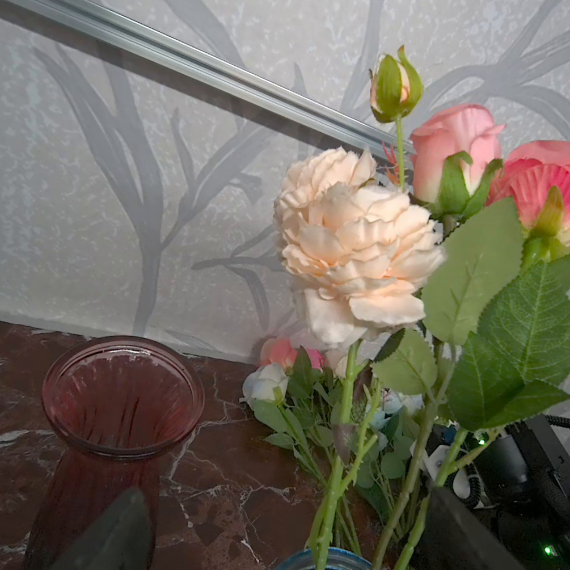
To nest the pink rose at [463, 129] onto the peach rose at [364, 252], which horizontal direction must the pink rose at [463, 129] move as the camera sees it: left or right?
left
If the screen darkens row by row starting at the top, which of the peach rose at [364, 252] or the pink rose at [463, 129] goes dark first?
the pink rose
If the robot exchanged the positions of the pink rose at [463, 129] and the peach rose at [364, 252], would the peach rose at [364, 252] appear on the right or left of the pink rose at [463, 129]?
right
